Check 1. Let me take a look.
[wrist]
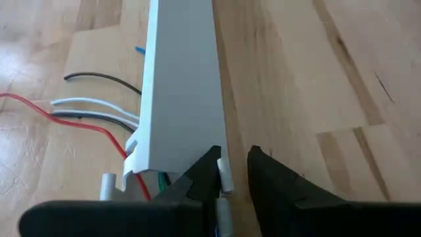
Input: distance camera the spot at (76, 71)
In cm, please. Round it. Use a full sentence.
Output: From where the picture was taken, the spot at (76, 71) is about 13 cm away.
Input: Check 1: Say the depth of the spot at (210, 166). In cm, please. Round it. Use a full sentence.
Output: The distance from the camera to the spot at (210, 166) is 8 cm.
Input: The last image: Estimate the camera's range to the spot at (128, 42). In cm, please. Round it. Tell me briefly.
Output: The depth of the spot at (128, 42) is 14 cm.
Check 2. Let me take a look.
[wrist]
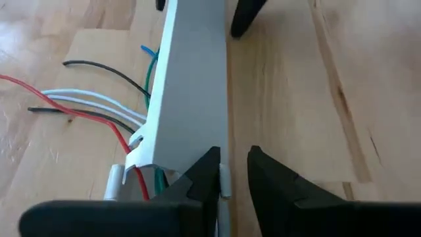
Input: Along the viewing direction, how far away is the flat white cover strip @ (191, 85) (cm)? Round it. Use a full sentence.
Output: Looking through the camera, the flat white cover strip @ (191, 85) is about 12 cm away.
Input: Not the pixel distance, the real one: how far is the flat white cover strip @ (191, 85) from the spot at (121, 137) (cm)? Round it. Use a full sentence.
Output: The segment joining the flat white cover strip @ (191, 85) and the spot at (121, 137) has a length of 6 cm.
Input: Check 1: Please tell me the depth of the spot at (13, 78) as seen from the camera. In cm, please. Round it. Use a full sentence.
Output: The camera is separated from the spot at (13, 78) by 14 cm.
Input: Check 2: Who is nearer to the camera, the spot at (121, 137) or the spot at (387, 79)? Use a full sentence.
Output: Between the spot at (121, 137) and the spot at (387, 79), the one more in the foreground is the spot at (121, 137).
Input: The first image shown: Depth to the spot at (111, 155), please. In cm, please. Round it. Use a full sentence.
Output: The camera is separated from the spot at (111, 155) by 11 cm.
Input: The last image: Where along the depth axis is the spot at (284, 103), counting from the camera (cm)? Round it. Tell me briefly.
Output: The depth of the spot at (284, 103) is 16 cm.
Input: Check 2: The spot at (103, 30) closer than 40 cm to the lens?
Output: Yes.
